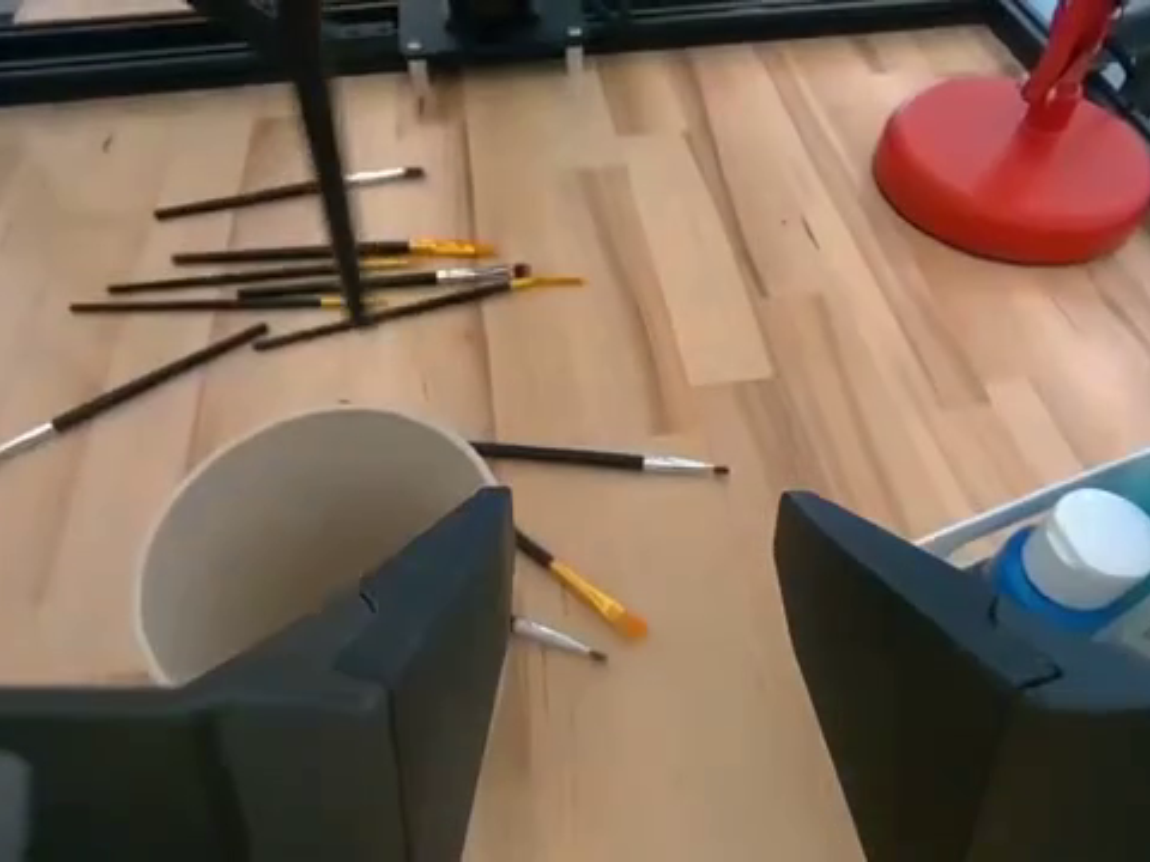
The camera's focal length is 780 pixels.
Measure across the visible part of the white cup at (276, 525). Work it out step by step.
True size ≈ 8.0 cm
Endpoints: (137, 607), (441, 428)
Apparent size = √((441 - 137)² + (607 - 428)²) = 353 px
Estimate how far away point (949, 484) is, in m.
0.332
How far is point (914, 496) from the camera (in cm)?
32.9
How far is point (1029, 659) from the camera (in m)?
0.062
